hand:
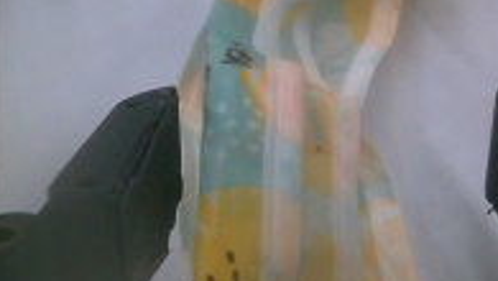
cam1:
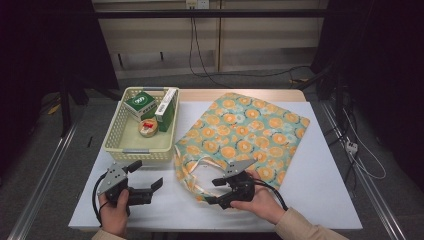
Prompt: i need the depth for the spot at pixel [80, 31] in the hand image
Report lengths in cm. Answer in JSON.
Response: {"value_cm": 19.6}

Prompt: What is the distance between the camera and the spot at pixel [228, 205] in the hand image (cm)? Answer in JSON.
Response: {"value_cm": 10.0}

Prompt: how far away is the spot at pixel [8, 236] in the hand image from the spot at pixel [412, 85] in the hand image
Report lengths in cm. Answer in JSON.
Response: {"value_cm": 10.6}

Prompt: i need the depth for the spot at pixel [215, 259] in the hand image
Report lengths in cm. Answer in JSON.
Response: {"value_cm": 9.8}

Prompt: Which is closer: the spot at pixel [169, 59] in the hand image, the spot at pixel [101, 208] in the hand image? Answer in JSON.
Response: {"value": "spot at pixel [101, 208] in the hand image"}

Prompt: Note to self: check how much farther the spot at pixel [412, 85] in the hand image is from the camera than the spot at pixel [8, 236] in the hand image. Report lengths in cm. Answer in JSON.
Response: {"value_cm": 7.4}

